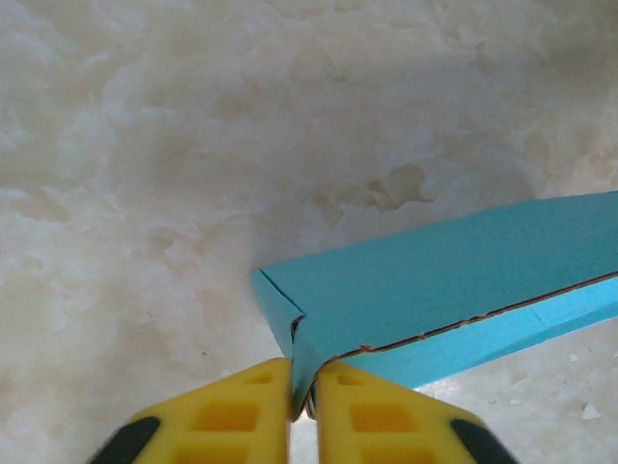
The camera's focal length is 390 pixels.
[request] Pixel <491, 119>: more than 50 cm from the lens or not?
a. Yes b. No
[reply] b. No
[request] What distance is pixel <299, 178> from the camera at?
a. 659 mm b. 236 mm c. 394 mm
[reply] b. 236 mm
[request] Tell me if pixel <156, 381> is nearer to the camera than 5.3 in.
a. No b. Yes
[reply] a. No
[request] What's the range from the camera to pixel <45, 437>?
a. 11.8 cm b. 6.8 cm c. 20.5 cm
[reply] c. 20.5 cm
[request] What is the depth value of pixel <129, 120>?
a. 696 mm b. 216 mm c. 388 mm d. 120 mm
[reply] b. 216 mm
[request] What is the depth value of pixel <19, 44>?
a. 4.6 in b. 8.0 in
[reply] b. 8.0 in
